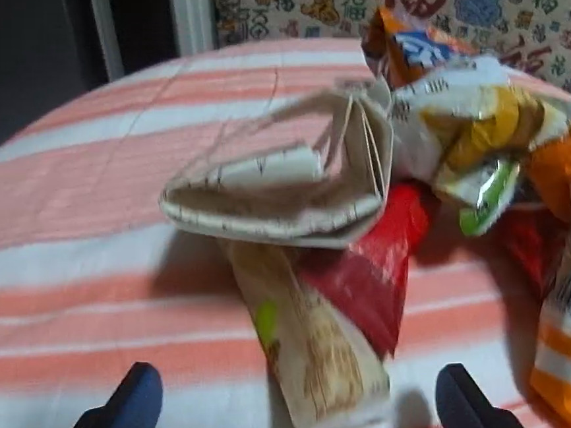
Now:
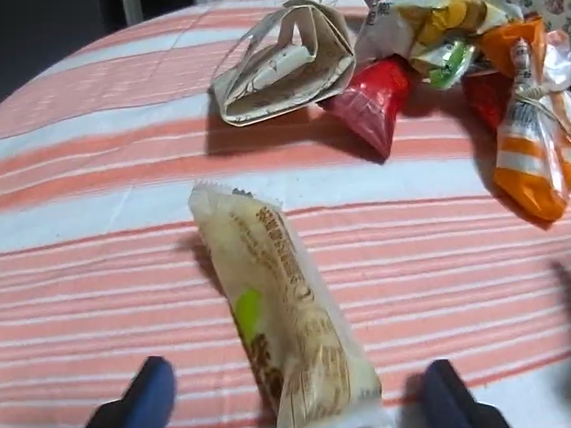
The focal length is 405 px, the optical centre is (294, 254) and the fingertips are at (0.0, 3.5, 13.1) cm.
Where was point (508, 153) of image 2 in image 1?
[553, 352]
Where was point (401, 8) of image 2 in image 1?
[426, 114]
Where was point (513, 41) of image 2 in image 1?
out of view
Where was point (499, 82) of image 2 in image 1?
[548, 223]
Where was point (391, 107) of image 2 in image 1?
[403, 266]
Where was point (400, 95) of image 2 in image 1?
[417, 243]
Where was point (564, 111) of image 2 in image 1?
out of view
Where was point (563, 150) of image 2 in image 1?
out of view
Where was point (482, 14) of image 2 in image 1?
[538, 122]
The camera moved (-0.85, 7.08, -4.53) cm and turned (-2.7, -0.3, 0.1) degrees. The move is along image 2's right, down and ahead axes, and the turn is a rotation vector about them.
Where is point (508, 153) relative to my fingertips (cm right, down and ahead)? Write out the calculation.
Match in image 1: (553, 352)
Lens distortion: too large to triangulate
Estimated depth ≈ 15.6 cm
Right of the camera ≈ 9.4 cm
Down from the camera ≈ -4.4 cm
Offset = (right, down, depth) - fingertips = (9.4, -4.4, 15.6) - (0.0, 3.5, 13.1) = (9.4, -7.9, 2.5) cm
Would the fingertips close on that exact spot? no
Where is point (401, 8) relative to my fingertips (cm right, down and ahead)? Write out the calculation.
Match in image 1: (426, 114)
Lens distortion: too large to triangulate
Estimated depth ≈ 17.4 cm
Right of the camera ≈ 5.5 cm
Down from the camera ≈ -12.5 cm
Offset = (right, down, depth) - fingertips = (5.5, -12.5, 17.4) - (0.0, 3.5, 13.1) = (5.5, -16.0, 4.3) cm
Would the fingertips close on that exact spot? no
